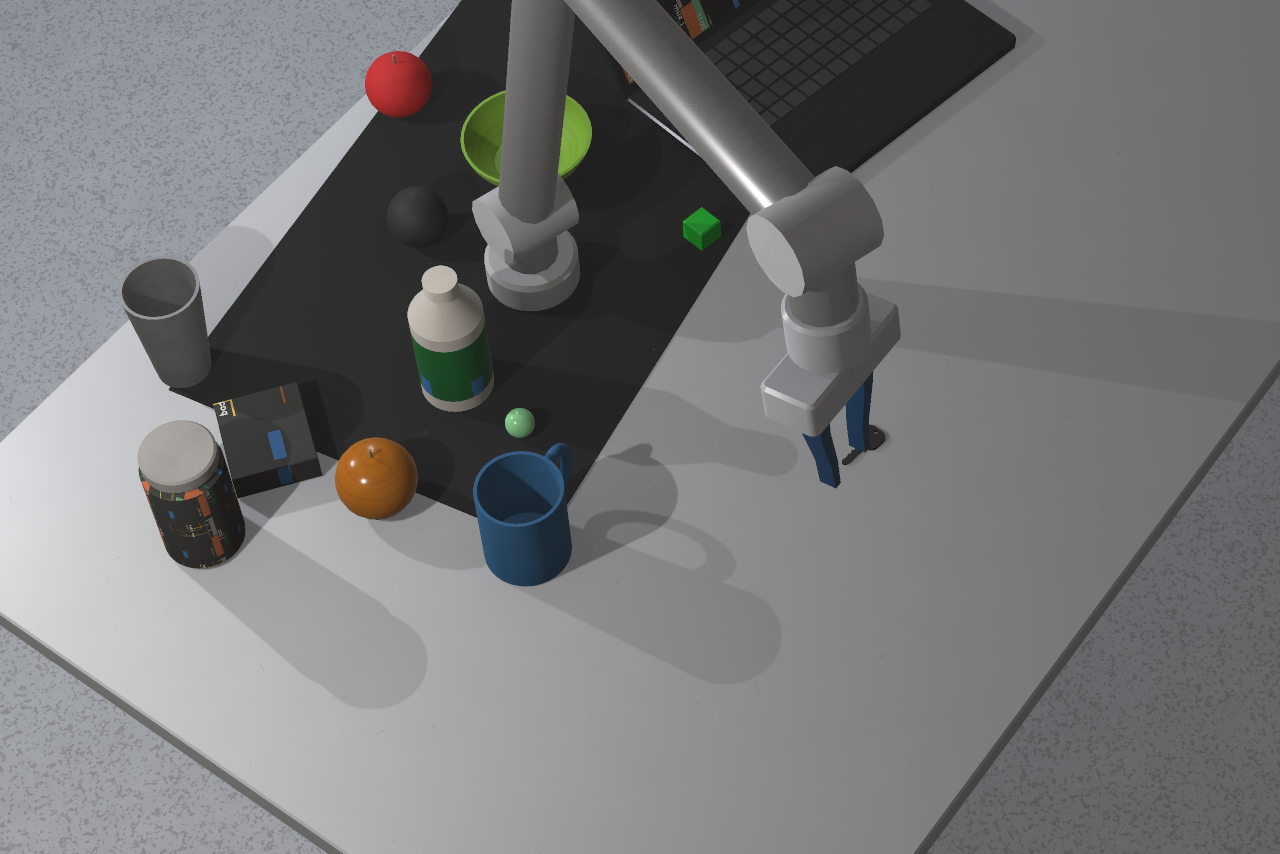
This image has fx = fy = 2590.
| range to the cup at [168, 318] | 2.20 m |
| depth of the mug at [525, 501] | 2.19 m |
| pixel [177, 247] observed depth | 3.21 m |
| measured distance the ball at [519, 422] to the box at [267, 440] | 0.22 m |
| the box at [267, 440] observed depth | 2.23 m |
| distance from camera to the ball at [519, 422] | 2.23 m |
